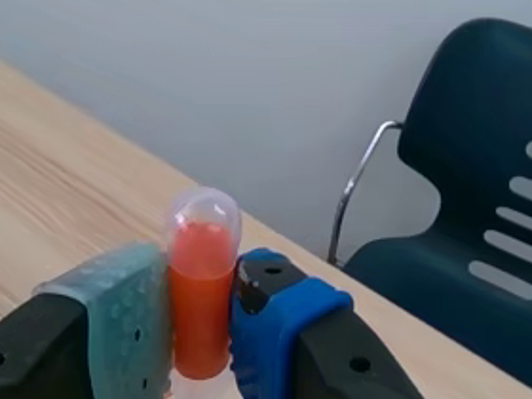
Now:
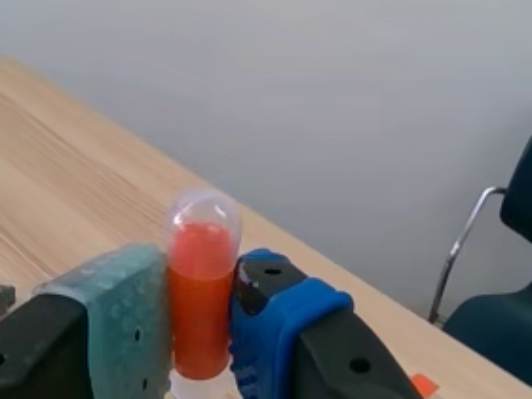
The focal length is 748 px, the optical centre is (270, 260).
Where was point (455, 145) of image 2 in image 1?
[351, 78]
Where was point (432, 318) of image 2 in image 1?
[331, 261]
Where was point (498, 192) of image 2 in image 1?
[395, 128]
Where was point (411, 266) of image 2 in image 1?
[307, 207]
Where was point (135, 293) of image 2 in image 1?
on the gripper
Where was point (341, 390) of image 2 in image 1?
on the gripper
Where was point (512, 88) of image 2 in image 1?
[409, 16]
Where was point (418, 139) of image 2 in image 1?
[313, 72]
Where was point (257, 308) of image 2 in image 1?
on the gripper
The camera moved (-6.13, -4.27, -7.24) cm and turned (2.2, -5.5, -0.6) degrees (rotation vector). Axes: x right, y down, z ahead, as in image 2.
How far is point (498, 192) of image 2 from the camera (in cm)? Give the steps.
Match in image 1: (395, 128)
Lens distortion: small
With the camera's turn undone = (395, 128) rotated by (-2.2, 5.5, 0.6) degrees = (471, 157)
Disparity in y = 157 − 192 = -35 px
Pixels from centre = 157 − 260 = -103 px
Depth = (focal length × move down − pixels from centre × move ahead) ÷ disparity = (748 × (-4.27) − (-103) × (-7.24)) ÷ (-35) = (-3193.96 − 745.72) ÷ (-35) = -3939.68 ÷ (-35) = 112.6 cm
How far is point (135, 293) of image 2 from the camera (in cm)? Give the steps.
Match in image 1: it moves with the camera, so can't triangulate
Depth by eye ≈ 10.8 cm
